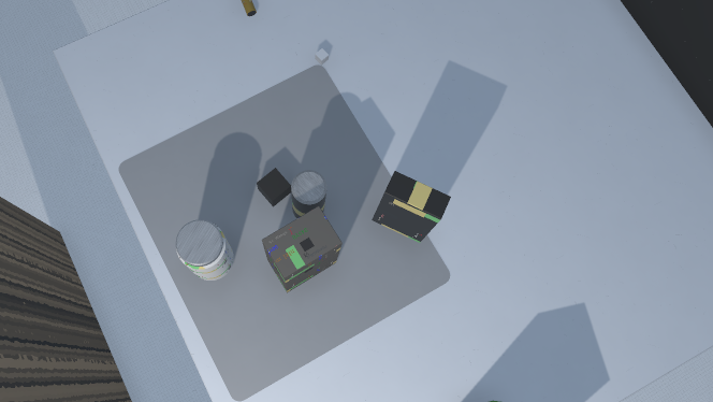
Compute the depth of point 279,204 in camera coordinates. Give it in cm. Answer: The camera is 110.7 cm from point 279,204.
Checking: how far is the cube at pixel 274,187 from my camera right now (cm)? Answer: It's 107.2 cm away.
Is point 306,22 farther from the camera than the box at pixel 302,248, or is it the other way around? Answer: Point 306,22, it's more distant.
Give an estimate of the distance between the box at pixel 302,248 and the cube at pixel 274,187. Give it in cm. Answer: Somewhere around 18.8 cm.
